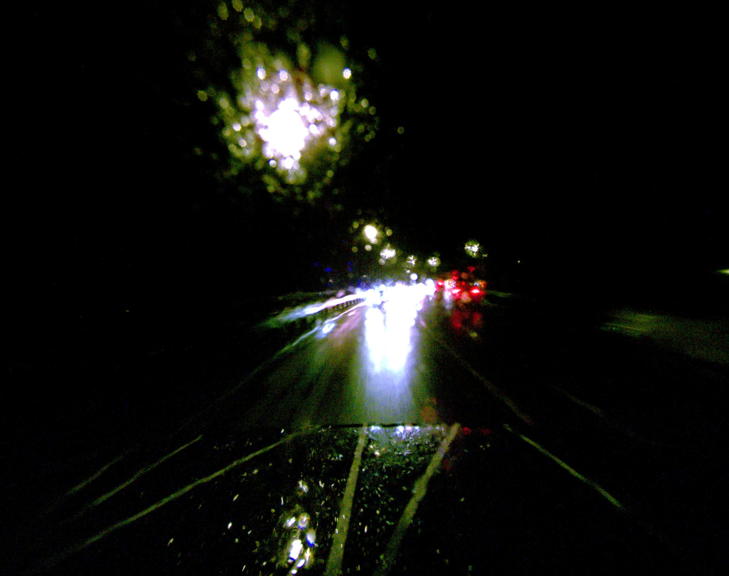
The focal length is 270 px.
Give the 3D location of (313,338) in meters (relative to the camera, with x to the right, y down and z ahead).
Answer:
(-1.64, 1.62, 8.85)

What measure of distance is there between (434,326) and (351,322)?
3746 mm

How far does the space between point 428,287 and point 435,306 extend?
163ft

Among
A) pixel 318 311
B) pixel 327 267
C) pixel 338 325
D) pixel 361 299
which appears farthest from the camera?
pixel 327 267

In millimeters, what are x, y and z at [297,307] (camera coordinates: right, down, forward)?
(-4318, 1244, 17561)

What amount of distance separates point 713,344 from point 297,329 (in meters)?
9.23

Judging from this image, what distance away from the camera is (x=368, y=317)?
13.5 meters

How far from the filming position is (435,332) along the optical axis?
29.2 feet

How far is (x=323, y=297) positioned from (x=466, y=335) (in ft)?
54.0

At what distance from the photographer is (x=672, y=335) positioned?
3616 millimetres

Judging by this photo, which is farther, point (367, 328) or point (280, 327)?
point (367, 328)

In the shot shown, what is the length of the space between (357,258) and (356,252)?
0.83 m

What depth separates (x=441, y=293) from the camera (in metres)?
32.1

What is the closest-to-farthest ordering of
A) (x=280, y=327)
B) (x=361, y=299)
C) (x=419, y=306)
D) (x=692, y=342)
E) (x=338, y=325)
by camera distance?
(x=692, y=342) → (x=280, y=327) → (x=338, y=325) → (x=419, y=306) → (x=361, y=299)

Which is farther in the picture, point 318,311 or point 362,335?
point 318,311

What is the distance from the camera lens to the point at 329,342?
8.01 m

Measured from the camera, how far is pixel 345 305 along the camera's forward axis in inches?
747

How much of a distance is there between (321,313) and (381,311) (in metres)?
4.08

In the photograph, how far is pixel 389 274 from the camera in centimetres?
1901

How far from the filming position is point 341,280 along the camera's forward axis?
3613 cm

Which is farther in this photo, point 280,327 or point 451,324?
point 451,324

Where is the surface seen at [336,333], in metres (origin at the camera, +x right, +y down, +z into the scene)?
(-0.98, 1.56, 9.40)

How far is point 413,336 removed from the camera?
836 cm
